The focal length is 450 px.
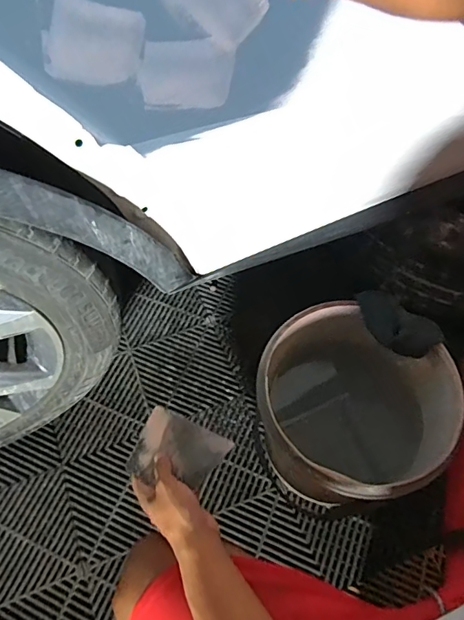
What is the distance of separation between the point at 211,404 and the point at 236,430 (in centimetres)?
7.9

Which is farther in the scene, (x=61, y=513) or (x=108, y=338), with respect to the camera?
(x=61, y=513)

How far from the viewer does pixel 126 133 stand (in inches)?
15.95

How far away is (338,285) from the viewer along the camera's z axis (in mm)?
1036

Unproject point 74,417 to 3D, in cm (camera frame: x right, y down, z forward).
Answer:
(-34.3, 23.3, 97.6)

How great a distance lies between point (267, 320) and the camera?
1067 mm

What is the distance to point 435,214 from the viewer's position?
975mm

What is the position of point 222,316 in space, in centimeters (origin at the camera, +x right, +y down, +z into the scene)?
(-2.5, 1.5, 109.5)

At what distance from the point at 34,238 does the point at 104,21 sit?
267 millimetres

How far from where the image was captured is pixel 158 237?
21.74 inches

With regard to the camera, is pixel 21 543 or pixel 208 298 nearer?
pixel 21 543

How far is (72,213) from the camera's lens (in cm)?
43.1

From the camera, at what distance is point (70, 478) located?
0.91m

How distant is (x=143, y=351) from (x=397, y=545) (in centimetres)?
64.9

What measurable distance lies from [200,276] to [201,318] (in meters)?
0.44

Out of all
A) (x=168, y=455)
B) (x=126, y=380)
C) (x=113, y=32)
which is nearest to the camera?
(x=113, y=32)

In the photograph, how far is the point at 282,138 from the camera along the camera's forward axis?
0.65 m

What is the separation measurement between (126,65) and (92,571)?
33.03 inches

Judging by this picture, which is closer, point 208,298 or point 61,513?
point 61,513

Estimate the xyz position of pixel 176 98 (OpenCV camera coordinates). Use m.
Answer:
(-0.049, -0.185, 0.398)

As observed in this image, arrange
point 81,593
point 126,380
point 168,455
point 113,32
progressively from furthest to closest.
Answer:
point 126,380 → point 81,593 → point 168,455 → point 113,32

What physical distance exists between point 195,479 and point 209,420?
1.264 ft

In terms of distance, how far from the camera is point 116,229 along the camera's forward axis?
0.48 m
